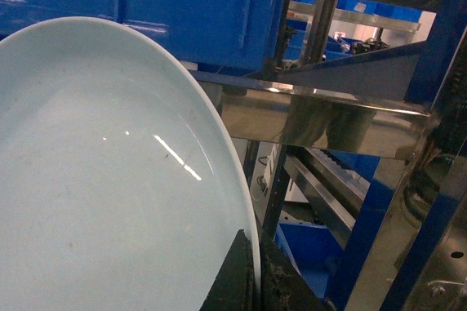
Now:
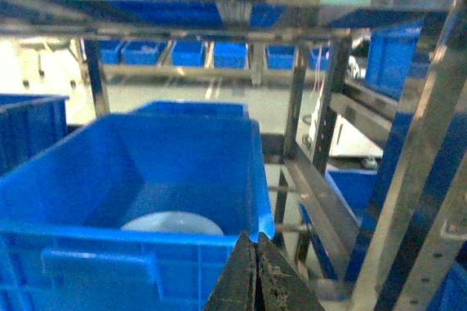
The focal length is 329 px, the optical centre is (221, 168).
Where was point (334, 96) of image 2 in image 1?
[288, 159]
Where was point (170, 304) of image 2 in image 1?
out of view
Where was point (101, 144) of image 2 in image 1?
hidden
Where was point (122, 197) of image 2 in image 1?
hidden
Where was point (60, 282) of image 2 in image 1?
out of view
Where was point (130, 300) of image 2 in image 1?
out of view
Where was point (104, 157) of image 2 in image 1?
hidden
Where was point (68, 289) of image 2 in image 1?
out of view
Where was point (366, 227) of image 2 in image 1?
out of view
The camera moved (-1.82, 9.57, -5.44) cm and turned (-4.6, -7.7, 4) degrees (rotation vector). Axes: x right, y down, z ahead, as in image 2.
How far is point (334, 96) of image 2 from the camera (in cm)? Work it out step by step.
Match in image 1: (288, 159)
Lens distortion: small
Corrected for the turn = (288, 159) rotated by (4.6, 7.7, -4) degrees = (334, 125)
Parallax in y = 125 − 96 = 29 px
Pixels from centre = 125 − 168 = -43 px
Depth = (focal length × move down − pixels from centre × move ahead) ÷ parallax = (329 × 9.57 − (-43) × (-5.44)) ÷ 29 = (3148.53 − 233.92) ÷ 29 = 2914.61 ÷ 29 = 100.5 cm
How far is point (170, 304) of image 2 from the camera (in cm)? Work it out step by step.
Match in image 1: out of view, so can't triangulate
Depth by eye ≈ 33.2 cm
